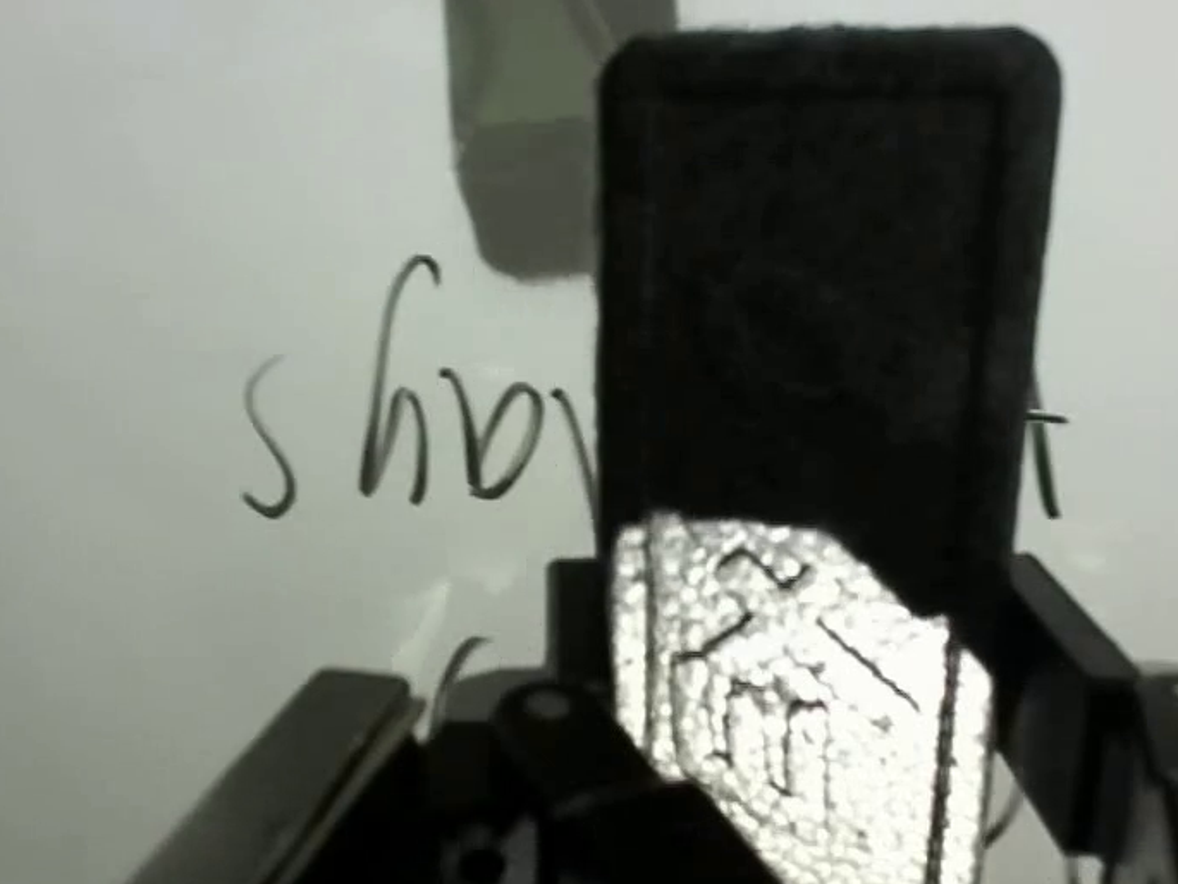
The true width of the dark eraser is 49 mm.
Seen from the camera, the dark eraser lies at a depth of 139 mm.
